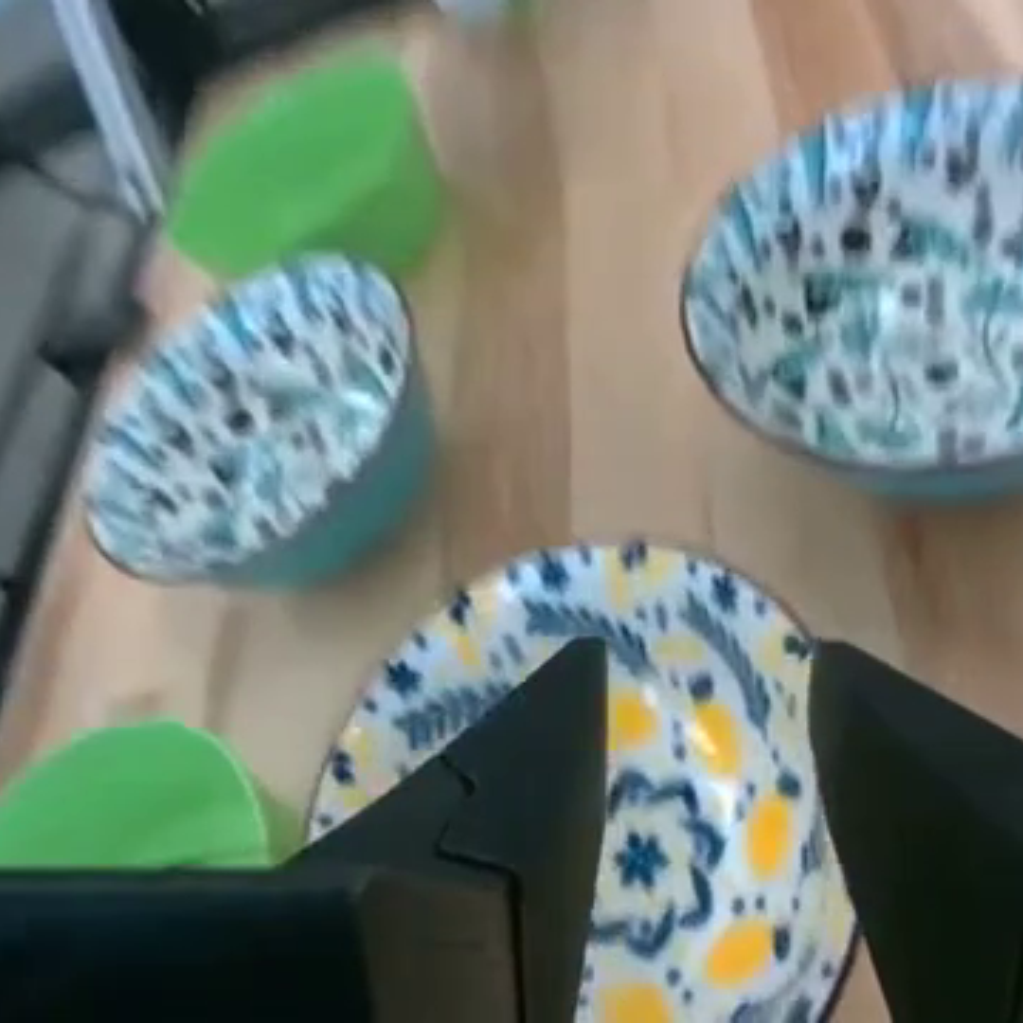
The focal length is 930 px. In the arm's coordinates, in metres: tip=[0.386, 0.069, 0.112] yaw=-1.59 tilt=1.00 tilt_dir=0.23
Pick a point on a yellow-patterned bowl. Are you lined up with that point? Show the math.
Yellow-patterned bowl: pixel (720, 907)
Where the gripper would land, going straight down: (870, 899)
Gap right in the image ≈ -0.031 m
Gap up in the image ≈ -0.002 m
Image right, in the arm's axes = (cos(yaw), sin(yaw)) = (cos(-1.59), sin(-1.59)) = (-0.019, -1.000)
Image up, in the arm's axes = (-sin(yaw), cos(yaw)) = (1.000, -0.019)
Move = gap right × image right + gap up × image up = -0.031 × (-0.019, -1.000) + (-0.002) × (1.000, -0.019) = (-0.001, 0.031) m
Target = tip + move = (0.386, 0.069) + (-0.001, 0.031) = (0.385, 0.100) m
Distance to move = √((-0.001)² + 0.031²) = 0.031 m
Lined up (within 0.02 m)? 0.031 ≥ 0.02, so no
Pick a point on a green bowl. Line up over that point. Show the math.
Green bowl: pixel (140, 797)
Where the gripper would land, going straight down: (870, 899)
Gap right in the image ≈ -0.200 m
Gap up in the image ≈ 0.038 m
Image right, in the arm's axes = (cos(yaw), sin(yaw)) = (cos(-1.59), sin(-1.59)) = (-0.019, -1.000)
Image up, in the arm's axes = (-sin(yaw), cos(yaw)) = (1.000, -0.019)
Move = gap right × image right + gap up × image up = -0.200 × (-0.019, -1.000) + 0.038 × (1.000, -0.019) = (0.042, 0.199) m
Target = tip + move = (0.386, 0.069) + (0.042, 0.199) = (0.428, 0.268) m
Distance to move = √(0.042² + 0.199²) = 0.203 m
Lined up to begin with (within 0.02 m)? 0.203 ≥ 0.02, so no
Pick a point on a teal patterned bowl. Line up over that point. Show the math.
Teal patterned bowl: pixel (953, 282)
Where the gripper would land, going straight down: (870, 899)
Gap right in the image ≈ 0.050 m
Gap up in the image ≈ 0.157 m
Image right, in the arm's axes = (cos(yaw), sin(yaw)) = (cos(-1.59), sin(-1.59)) = (-0.019, -1.000)
Image up, in the arm's axes = (-sin(yaw), cos(yaw)) = (1.000, -0.019)
Move = gap right × image right + gap up × image up = 0.050 × (-0.019, -1.000) + 0.157 × (1.000, -0.019) = (0.156, -0.053) m
Target = tip + move = (0.386, 0.069) + (0.156, -0.053) = (0.542, 0.016) m
Distance to move = √(0.156² + (-0.053)²) = 0.165 m
Lined up to begin with (within 0.02 m)? 0.165 ≥ 0.02, so no
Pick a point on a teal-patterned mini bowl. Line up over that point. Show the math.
Teal-patterned mini bowl: pixel (260, 458)
Where the gripper would land, going straight down: (870, 899)
Gap right in the image ≈ -0.189 m
Gap up in the image ≈ 0.158 m
Image right, in the arm's axes = (cos(yaw), sin(yaw)) = (cos(-1.59), sin(-1.59)) = (-0.019, -1.000)
Image up, in the arm's axes = (-sin(yaw), cos(yaw)) = (1.000, -0.019)
Move = gap right × image right + gap up × image up = -0.189 × (-0.019, -1.000) + 0.158 × (1.000, -0.019) = (0.162, 0.186) m
Target = tip + move = (0.386, 0.069) + (0.162, 0.186) = (0.548, 0.255) m
Distance to move = √(0.162² + 0.186²) = 0.247 m
Lined up to begin with (within 0.02 m)? 0.247 ≥ 0.02, so no
